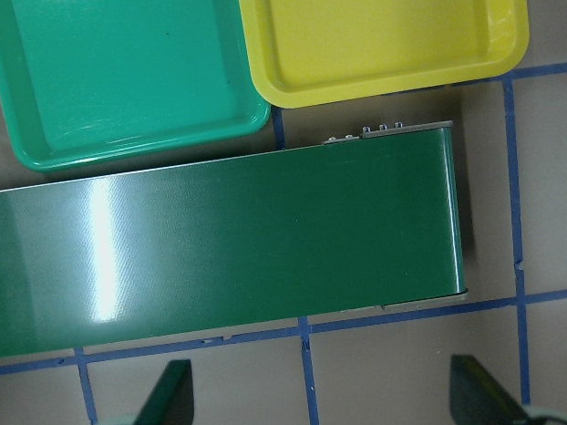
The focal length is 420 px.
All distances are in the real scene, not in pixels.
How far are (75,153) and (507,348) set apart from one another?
49.8cm

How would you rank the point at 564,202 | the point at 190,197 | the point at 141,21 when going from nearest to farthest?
the point at 190,197 → the point at 141,21 → the point at 564,202

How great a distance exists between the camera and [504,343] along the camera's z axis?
46.3 centimetres

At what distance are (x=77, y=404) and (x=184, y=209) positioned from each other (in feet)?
0.896

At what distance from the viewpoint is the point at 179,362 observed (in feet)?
0.465

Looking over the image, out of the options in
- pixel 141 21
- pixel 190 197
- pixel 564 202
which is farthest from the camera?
pixel 564 202

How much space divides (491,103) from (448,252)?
0.168 m

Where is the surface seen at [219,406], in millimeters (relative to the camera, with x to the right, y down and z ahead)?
(-71, 215, 469)

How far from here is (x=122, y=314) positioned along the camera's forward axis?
38.3 cm

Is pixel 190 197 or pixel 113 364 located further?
pixel 113 364

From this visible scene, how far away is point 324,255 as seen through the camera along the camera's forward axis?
1.239ft

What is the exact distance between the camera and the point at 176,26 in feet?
1.366

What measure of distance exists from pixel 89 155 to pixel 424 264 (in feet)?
1.083

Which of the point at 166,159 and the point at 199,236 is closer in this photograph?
the point at 199,236

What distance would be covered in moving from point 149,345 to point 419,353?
0.294 meters

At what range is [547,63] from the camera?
42.5cm

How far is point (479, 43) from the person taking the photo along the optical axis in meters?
0.418

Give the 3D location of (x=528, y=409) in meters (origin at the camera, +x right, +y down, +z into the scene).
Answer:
(0.276, 0.223, 0.472)

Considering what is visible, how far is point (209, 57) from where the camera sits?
420mm

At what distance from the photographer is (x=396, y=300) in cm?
38.1

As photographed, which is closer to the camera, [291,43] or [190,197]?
[190,197]

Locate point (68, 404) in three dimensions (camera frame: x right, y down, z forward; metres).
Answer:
(-0.237, 0.212, 0.467)

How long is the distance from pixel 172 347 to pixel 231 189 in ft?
0.665
